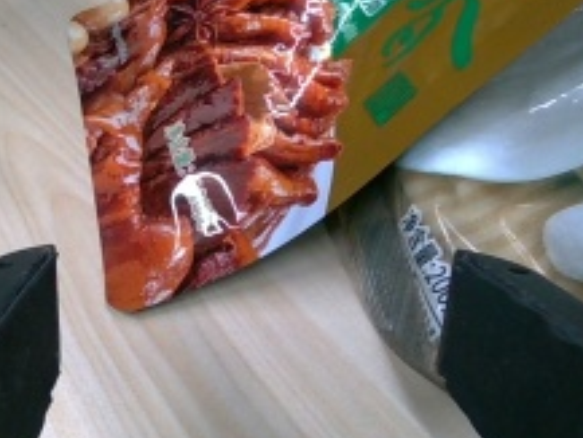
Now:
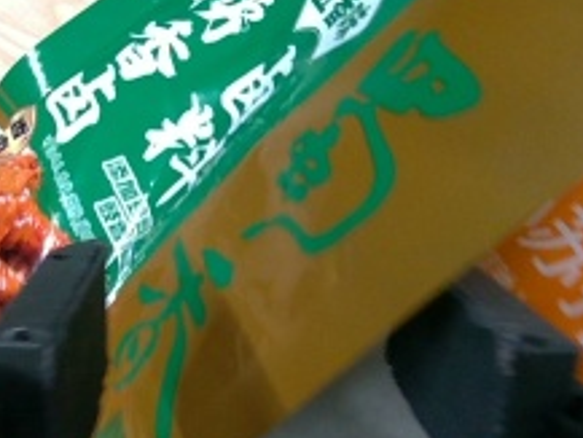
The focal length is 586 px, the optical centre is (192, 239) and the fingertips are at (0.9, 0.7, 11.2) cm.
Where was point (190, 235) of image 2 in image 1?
out of view
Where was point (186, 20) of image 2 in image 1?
out of view
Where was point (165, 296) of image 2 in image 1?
out of view
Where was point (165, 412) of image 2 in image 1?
[461, 45]
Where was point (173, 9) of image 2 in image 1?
out of view
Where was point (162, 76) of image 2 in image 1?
out of view
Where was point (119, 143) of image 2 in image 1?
out of view
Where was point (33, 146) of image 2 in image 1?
out of view
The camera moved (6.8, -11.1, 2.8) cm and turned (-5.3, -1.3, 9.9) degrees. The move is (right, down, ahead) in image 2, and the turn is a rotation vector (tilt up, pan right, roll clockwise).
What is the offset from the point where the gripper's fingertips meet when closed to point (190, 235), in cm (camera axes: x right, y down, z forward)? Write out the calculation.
Match in image 1: out of view, so can't triangulate
Depth ≈ 13.4 cm
Right of the camera = (x - centre x) × depth / focal length = (190 - 192) × 13.4 / 586 = 0.0 cm
Down from the camera = (y - centre y) × depth / focal length = (235 - 239) × 13.4 / 586 = -0.1 cm
From the fingertips = (right, down, depth) - fingertips = (0.0, -0.1, 13.4) - (0.9, 0.7, 11.2) = (-0.9, -0.8, 2.2) cm
Between the fingers? no
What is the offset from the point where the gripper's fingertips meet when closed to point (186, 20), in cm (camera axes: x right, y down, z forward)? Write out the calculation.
Match in image 1: out of view, so can't triangulate
Depth ≈ 16.7 cm
Right of the camera = (x - centre x) × depth / focal length = (186 - 192) × 16.7 / 586 = -0.2 cm
Down from the camera = (y - centre y) × depth / focal length = (20 - 239) × 16.7 / 586 = -6.2 cm
From the fingertips = (right, down, depth) - fingertips = (-0.2, -6.2, 16.7) - (0.9, 0.7, 11.2) = (-1.1, -6.9, 5.5) cm
Between the fingers? no
